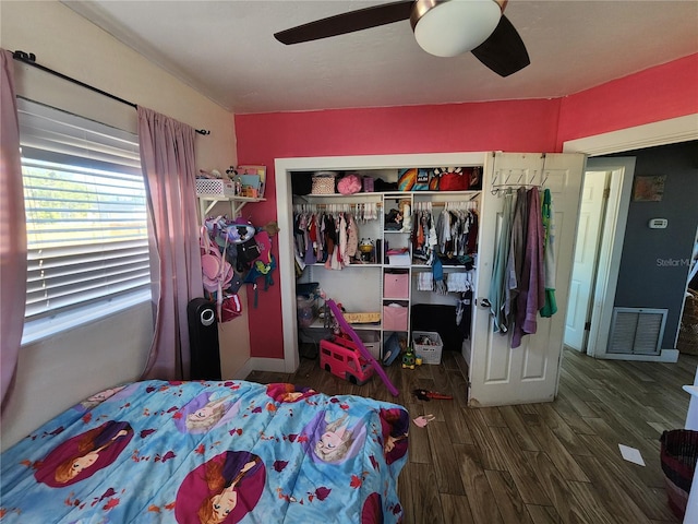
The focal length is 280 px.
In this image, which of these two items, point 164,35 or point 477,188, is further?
point 477,188

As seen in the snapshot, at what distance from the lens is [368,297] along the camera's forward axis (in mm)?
3258

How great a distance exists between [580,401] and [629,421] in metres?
0.30

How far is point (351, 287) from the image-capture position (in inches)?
128

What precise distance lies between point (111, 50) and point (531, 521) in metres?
3.26

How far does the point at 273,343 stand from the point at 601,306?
3511mm

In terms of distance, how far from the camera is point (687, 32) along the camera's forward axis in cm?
136

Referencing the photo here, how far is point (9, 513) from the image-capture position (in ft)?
2.80

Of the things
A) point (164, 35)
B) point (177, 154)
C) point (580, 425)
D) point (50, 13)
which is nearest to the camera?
point (50, 13)

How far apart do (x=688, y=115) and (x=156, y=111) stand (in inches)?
120

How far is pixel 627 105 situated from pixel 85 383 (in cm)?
353

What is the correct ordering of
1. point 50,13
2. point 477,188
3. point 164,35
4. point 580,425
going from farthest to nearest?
point 477,188
point 580,425
point 164,35
point 50,13

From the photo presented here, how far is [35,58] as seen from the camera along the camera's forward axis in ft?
3.57

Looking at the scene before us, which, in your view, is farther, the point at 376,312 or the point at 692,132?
the point at 376,312

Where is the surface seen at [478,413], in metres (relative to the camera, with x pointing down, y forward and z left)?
(1.24, 2.26, -1.06)

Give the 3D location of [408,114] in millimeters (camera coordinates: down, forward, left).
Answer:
(-1249, 2326, -502)

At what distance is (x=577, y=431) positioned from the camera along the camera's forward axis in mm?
2039

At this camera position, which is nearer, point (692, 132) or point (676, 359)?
point (692, 132)

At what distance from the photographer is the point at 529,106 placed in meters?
2.22

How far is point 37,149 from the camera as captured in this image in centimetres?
115

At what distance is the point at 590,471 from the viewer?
173cm

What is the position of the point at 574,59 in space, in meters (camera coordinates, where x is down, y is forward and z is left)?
(-1.20, 1.63, -1.33)

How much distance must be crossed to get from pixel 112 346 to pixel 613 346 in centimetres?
445
